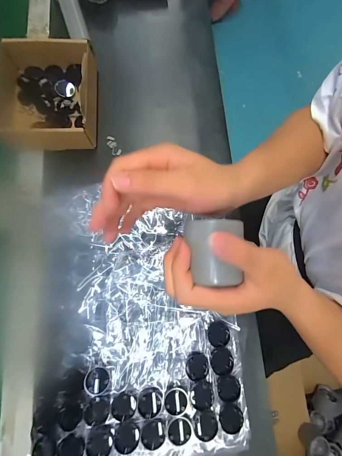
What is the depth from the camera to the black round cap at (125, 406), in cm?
31.2
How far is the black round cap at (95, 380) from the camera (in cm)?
32.0
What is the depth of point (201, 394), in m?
0.320
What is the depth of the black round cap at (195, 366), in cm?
32.9
